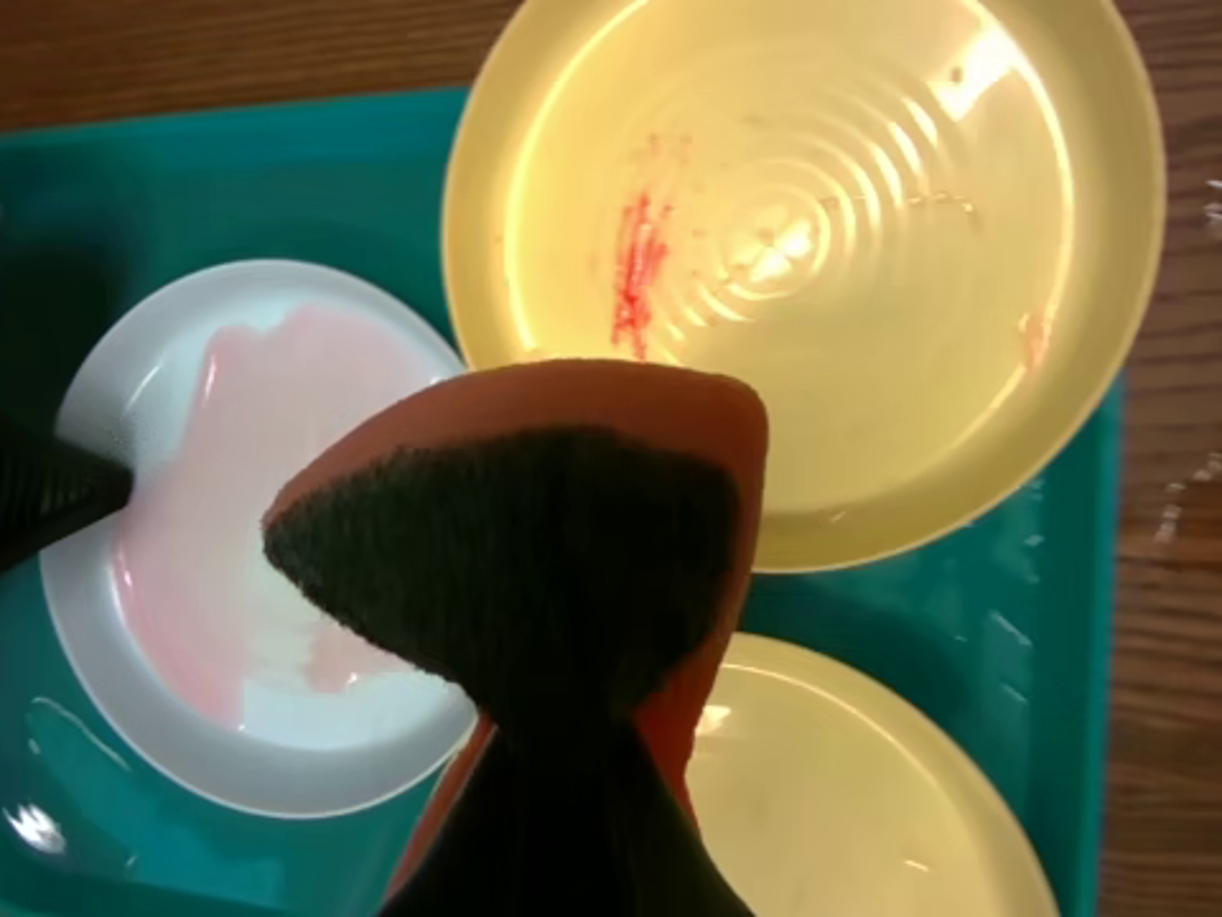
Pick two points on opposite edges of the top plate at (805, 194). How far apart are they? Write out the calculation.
Physical size ≈ 18.4 cm
Opposite edges: (449, 285), (1149, 285)
Apparent size = 1149 − 449 = 700 px
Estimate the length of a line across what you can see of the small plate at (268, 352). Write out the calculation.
Physical size ≈ 19.9 cm
Opposite edges: (243, 264), (263, 813)
Apparent size = √((263 − 243)² + (813 − 264)²) = 549 px
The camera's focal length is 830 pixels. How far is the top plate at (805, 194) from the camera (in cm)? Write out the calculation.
Distance = focal length × physical size / apparent size = 830 × 18.4 / 700 = 21.8 cm
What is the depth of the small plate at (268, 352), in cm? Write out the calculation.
Distance = focal length × physical size / apparent size = 830 × 19.9 / 549 = 30.1 cm
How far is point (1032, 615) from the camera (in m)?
0.24
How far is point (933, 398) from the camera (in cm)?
23.4
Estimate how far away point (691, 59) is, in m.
0.24
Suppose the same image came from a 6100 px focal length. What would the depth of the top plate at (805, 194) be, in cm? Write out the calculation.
Distance = focal length × physical size / apparent size = 6100 × 18.4 / 700 = 160.3 cm
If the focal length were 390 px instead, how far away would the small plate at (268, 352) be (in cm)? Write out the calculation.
Distance = focal length × physical size / apparent size = 390 × 19.9 / 549 = 14.1 cm
